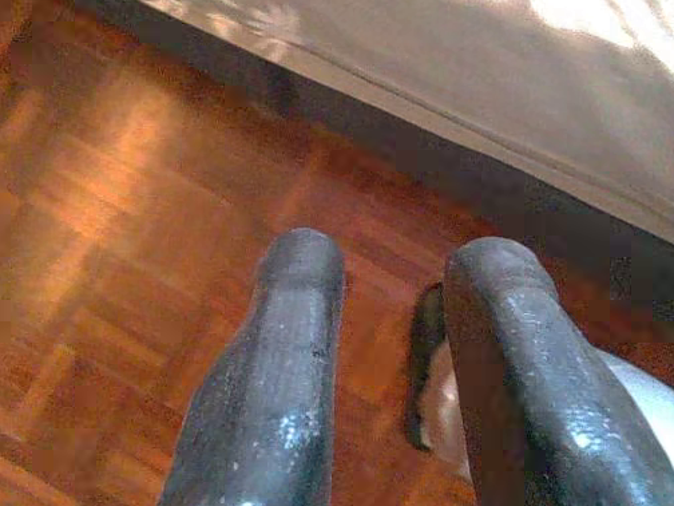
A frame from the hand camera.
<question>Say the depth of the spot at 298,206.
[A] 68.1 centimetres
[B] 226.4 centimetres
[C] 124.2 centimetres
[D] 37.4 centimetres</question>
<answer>[A] 68.1 centimetres</answer>
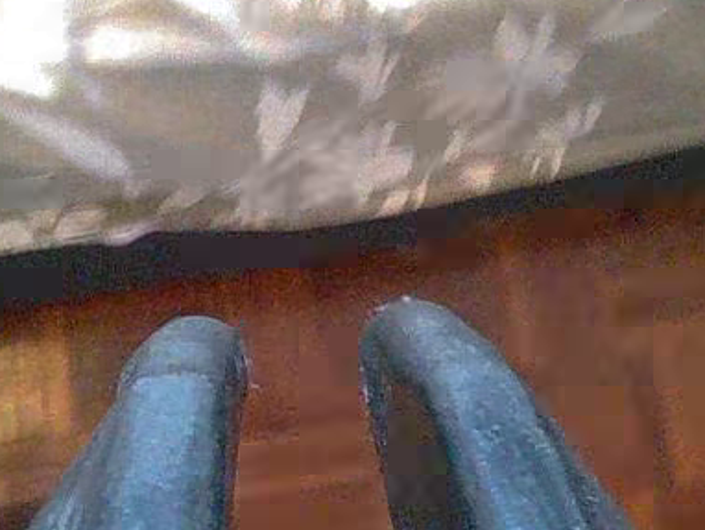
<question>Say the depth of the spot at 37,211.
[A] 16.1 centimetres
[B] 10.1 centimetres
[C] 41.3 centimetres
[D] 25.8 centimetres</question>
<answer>[C] 41.3 centimetres</answer>
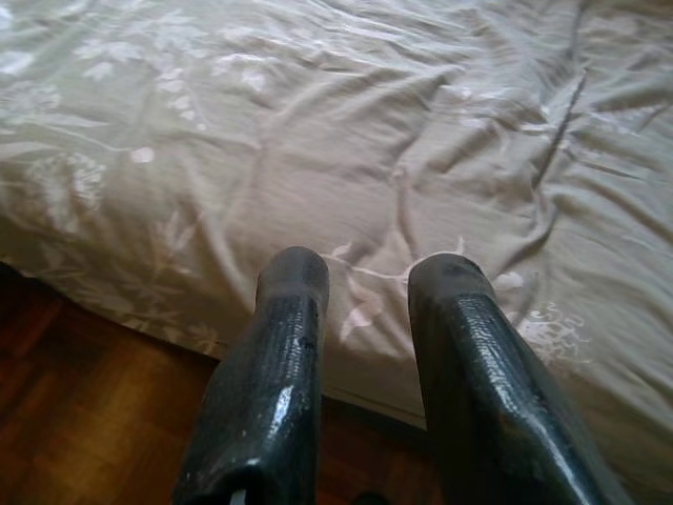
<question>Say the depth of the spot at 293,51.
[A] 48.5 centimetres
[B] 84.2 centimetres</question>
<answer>[A] 48.5 centimetres</answer>
